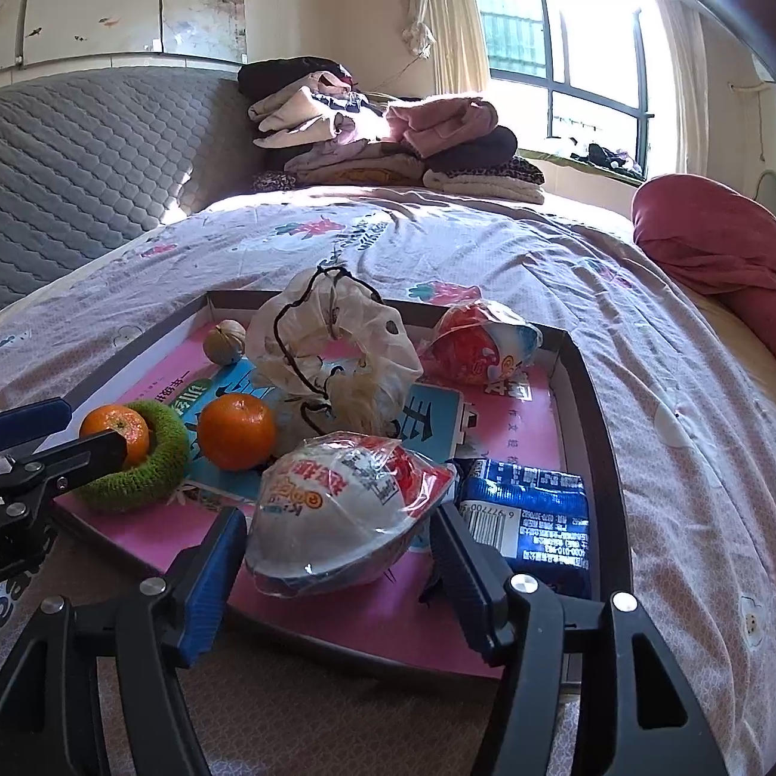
Question: Laying a cloth over one half of the frame, right or left, which half leaves the blue packet located at (528,513) covered?
Answer: Right.

Question: To push the blue packet located at (528,513) toward the snack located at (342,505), which side of the blue packet located at (528,513) does my hand go on, right or left, from the camera's view?
Answer: Right.

